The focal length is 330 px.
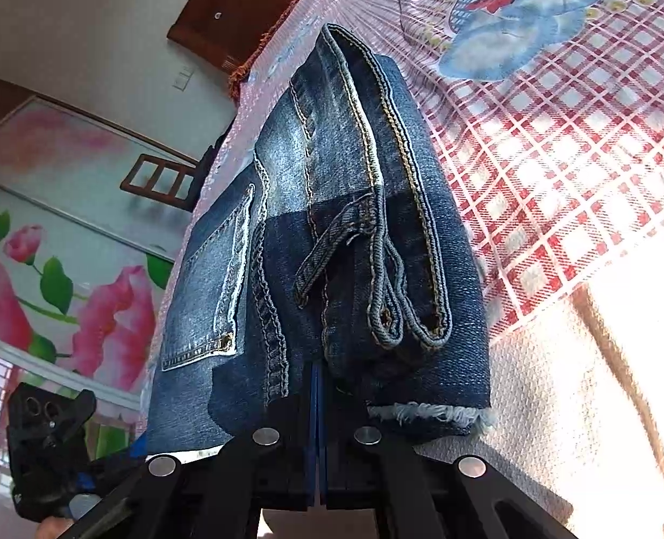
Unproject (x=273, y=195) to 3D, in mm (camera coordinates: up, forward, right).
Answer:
(39, 168, -30)

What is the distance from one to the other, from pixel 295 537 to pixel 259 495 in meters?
0.080

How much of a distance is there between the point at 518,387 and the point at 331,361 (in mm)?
58

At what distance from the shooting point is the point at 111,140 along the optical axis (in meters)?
1.729

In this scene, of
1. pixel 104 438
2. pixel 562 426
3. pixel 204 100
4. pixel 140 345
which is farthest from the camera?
pixel 204 100

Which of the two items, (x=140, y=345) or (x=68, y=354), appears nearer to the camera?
(x=68, y=354)

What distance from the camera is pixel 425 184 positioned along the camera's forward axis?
0.095 metres

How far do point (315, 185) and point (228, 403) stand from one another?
0.108m

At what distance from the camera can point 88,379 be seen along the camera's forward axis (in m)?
1.056

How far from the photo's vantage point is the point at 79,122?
160.5cm

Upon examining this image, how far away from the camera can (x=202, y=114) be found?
1.883 meters

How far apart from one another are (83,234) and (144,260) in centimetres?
37.7

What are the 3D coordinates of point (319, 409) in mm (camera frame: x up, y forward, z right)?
(-40, 89, -3)

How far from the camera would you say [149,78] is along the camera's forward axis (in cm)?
161.8

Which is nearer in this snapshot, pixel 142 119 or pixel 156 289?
pixel 156 289

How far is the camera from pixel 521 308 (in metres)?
0.075

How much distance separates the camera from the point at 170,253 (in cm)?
164.2

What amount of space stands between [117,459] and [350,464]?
26.7 centimetres

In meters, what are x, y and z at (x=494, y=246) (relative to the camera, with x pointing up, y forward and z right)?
(0.007, 0.088, 0.047)

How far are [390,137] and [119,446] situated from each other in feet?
4.515

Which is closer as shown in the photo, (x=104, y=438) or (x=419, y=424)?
(x=419, y=424)

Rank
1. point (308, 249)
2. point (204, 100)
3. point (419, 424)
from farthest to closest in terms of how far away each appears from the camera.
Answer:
point (204, 100), point (308, 249), point (419, 424)

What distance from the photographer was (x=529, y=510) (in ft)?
0.147
